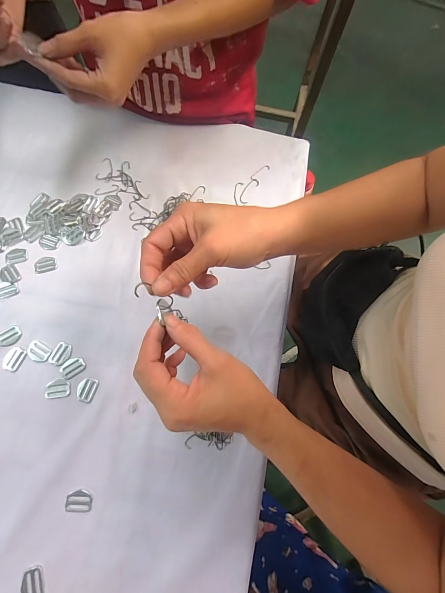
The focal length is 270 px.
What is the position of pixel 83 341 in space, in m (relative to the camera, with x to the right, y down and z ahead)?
(-0.203, 0.065, 0.400)

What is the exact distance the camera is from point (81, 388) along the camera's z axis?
381mm

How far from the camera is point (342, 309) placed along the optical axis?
35.3 centimetres

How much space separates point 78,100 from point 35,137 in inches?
9.86

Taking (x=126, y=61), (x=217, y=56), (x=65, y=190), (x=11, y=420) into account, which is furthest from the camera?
(x=65, y=190)

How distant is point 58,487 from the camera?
34.7cm

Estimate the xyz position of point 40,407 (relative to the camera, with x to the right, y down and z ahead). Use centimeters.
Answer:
(-24.8, 15.2, 37.3)

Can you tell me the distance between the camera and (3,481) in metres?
0.348

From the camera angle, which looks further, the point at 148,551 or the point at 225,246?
the point at 148,551

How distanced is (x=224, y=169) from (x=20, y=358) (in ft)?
1.447

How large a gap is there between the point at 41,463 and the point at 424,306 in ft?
1.523

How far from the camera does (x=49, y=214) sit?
447 millimetres

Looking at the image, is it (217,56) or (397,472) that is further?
(217,56)

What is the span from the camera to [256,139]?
50.9 centimetres

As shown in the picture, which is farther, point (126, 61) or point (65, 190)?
point (65, 190)

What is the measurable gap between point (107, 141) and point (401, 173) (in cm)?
45.7

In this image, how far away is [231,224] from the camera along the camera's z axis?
207 millimetres

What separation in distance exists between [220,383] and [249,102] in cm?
51.5

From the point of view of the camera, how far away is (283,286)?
1.409ft

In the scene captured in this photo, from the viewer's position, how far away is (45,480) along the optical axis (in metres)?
0.349

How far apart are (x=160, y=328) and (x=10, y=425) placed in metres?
0.314

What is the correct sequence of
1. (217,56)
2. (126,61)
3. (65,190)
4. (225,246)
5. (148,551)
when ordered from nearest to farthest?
(225,246)
(126,61)
(148,551)
(217,56)
(65,190)

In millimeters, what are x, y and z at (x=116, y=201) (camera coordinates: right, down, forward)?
(-179, -161, 463)
